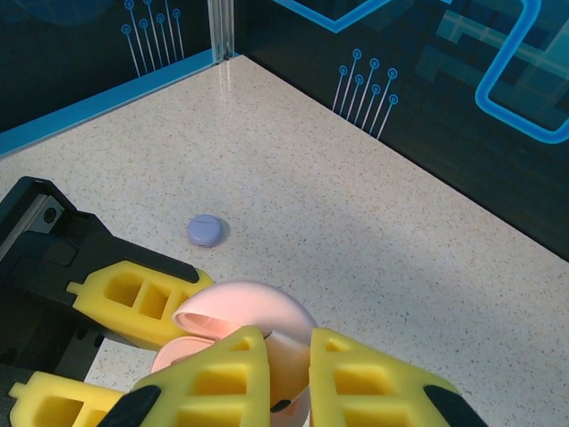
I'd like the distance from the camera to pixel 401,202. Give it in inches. around 22.6 in
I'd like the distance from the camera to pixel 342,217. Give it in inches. around 21.4 in
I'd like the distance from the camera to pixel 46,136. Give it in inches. around 23.5 in
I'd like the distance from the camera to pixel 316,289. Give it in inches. around 18.4 in
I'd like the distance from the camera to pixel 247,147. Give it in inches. around 24.3 in
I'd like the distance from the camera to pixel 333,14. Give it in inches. around 23.4 in
